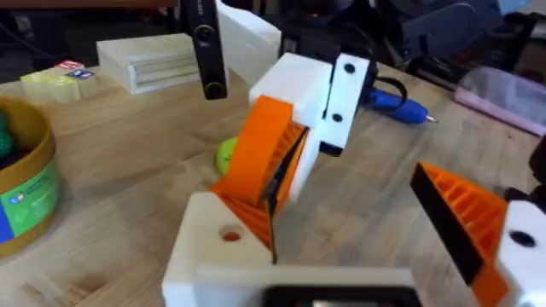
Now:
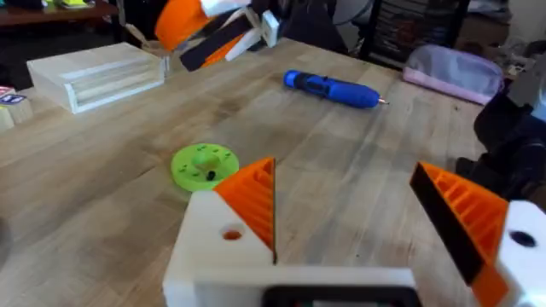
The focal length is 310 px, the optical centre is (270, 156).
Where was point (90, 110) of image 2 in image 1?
[148, 92]
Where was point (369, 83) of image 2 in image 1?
[418, 99]
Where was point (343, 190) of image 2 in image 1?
[382, 202]
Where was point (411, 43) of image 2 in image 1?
[466, 64]
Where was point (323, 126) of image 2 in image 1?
[367, 136]
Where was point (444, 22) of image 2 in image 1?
[504, 46]
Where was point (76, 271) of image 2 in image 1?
[124, 237]
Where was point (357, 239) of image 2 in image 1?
[392, 252]
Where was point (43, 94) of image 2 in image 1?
[108, 73]
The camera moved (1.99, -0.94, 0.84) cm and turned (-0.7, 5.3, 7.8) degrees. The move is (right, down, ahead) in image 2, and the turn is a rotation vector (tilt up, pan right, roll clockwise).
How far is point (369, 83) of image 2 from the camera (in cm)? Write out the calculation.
Match in image 1: (418, 99)
Lens distortion: small
Without the rotation = (418, 99) rotated by (0.7, -5.3, -7.8) degrees = (376, 80)
Parallax in x = 376 − 369 = 7 px, too small to triangulate
Depth by eye ≈ 81.3 cm
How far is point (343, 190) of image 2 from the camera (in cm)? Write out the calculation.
Match in image 1: (382, 202)
Lens distortion: small
Without the rotation = (382, 202) rotated by (0.7, -5.3, -7.8) degrees = (355, 184)
Parallax in x = 355 − 343 = 12 px
Pixels from centre = 355 − 270 = 85 px
Depth = (focal length × move right − pixels from centre × move ahead) / parallax = (310 × 1.99 − 85 × 0.84) / 12 = (616.9 − 71.4) / 12 = 545.5 / 12 = 45.5 cm
